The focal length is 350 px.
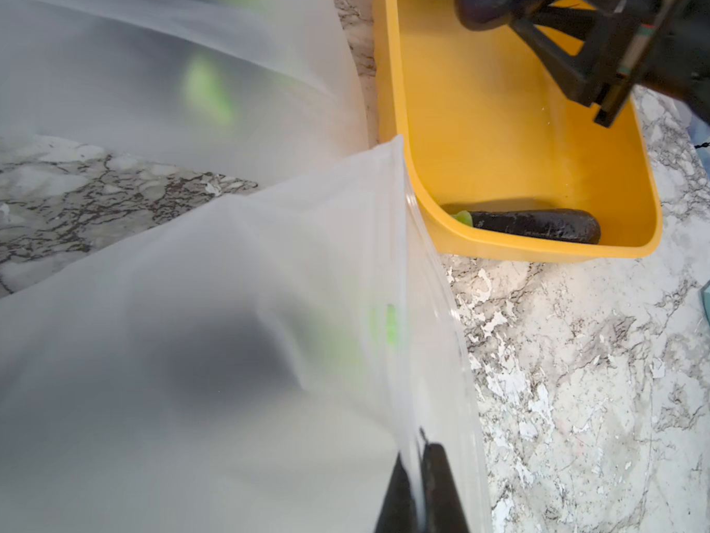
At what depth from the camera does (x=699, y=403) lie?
0.320 metres

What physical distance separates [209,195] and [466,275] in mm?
189

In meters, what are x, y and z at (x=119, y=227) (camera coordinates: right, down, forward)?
(-0.126, -0.020, 0.215)

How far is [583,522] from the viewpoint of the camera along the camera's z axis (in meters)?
0.251

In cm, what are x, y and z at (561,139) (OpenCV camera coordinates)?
(22.2, -12.7, 34.0)

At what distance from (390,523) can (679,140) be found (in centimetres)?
63.3

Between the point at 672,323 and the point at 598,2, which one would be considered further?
the point at 672,323

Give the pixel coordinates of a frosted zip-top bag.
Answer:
(207, 347)

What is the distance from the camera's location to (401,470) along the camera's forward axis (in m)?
0.082

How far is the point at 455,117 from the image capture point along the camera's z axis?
1.005 feet

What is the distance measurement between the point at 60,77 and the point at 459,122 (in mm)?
271

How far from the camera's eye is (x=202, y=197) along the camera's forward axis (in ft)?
0.756

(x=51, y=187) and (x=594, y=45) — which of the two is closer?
(x=594, y=45)

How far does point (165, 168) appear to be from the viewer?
0.751ft

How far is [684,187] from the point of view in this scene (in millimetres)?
411

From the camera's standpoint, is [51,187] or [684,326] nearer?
[51,187]

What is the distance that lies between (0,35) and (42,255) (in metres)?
0.119

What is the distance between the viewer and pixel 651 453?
0.286 metres
